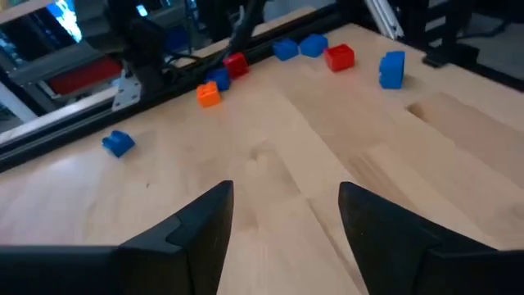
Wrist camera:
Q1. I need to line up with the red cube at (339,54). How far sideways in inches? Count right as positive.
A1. +3.5

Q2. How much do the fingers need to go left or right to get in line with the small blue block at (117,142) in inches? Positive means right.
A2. -8.4

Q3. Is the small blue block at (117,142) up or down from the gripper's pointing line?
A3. down

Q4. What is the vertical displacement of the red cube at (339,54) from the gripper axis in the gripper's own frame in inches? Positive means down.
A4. -2.2

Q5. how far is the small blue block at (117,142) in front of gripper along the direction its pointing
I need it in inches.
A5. 9.8

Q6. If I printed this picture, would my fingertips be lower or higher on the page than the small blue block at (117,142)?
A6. lower

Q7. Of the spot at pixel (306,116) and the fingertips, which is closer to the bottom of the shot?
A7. the fingertips

